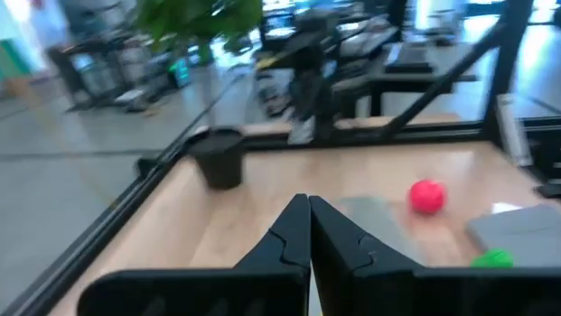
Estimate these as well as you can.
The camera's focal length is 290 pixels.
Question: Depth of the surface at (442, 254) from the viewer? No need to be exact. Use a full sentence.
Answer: The surface at (442, 254) lies at roughly 38 centimetres from the camera.

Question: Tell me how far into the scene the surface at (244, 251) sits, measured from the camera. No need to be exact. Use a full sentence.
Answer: From the viewpoint of this photo, the surface at (244, 251) is 43 centimetres away.

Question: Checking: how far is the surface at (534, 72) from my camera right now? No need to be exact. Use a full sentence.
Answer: Looking through the camera, the surface at (534, 72) is about 296 centimetres away.

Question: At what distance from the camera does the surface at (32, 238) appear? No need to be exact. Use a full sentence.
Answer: Relative to the camera, the surface at (32, 238) sits at a depth of 185 centimetres.

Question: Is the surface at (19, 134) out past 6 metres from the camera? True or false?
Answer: False

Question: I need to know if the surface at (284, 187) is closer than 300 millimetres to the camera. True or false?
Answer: False

